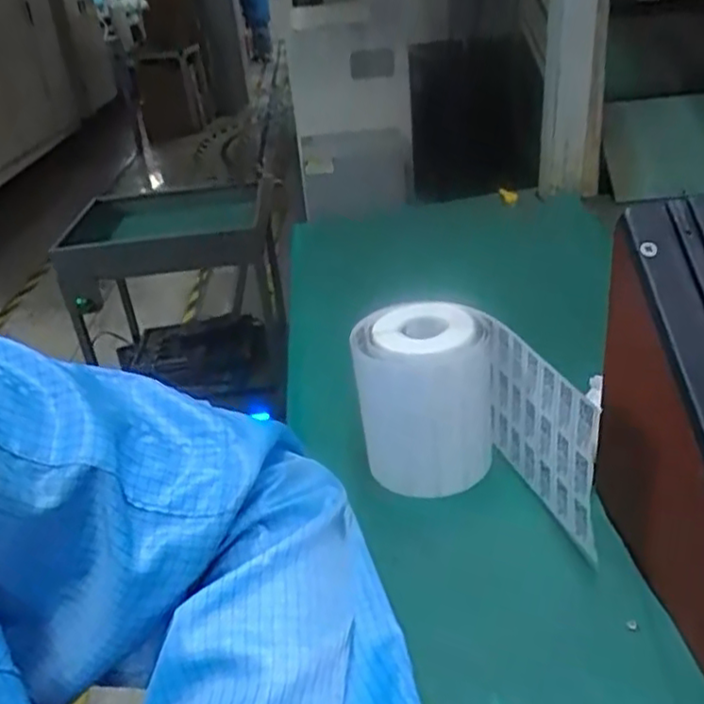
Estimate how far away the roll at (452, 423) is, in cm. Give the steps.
Opposite edges: (362, 319), (594, 565)
Physical size: about 19.6 cm
Apparent size = sqrt((594 - 362)^2 + (565 - 319)^2) = 338 px
Focal length: about 680 px
Depth = focal length * physical size / apparent size = 680 * 19.6 / 338 = 39.4 cm
